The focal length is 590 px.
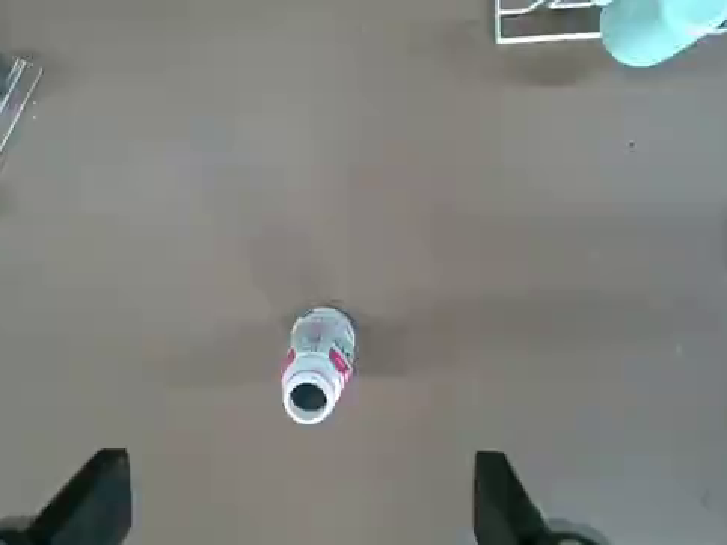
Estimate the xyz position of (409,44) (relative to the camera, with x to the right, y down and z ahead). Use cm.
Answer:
(4.6, -22.9, 58.9)

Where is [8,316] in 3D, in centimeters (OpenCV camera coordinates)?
(-39.0, 4.8, 62.2)

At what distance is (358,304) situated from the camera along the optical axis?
24.66 inches

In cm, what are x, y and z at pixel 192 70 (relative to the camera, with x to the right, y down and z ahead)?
(-17.5, -20.7, 58.8)

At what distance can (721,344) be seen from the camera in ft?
2.095

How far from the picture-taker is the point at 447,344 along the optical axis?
63.5 cm

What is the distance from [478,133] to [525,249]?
130 mm

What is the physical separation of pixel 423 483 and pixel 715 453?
323 mm

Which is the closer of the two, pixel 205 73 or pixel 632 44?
pixel 632 44

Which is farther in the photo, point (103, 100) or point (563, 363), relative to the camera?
point (563, 363)

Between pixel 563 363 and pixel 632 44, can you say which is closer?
pixel 632 44

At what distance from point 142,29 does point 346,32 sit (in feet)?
0.680

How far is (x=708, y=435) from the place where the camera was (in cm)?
65.3

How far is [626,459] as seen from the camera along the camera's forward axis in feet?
2.152

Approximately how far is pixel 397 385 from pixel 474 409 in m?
0.088

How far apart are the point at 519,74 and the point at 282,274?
0.316 metres

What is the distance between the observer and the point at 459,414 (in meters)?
0.646

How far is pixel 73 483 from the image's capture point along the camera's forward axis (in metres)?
0.118

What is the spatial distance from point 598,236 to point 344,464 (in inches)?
14.45

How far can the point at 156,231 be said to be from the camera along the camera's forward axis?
612 mm

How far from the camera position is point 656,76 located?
0.597 metres
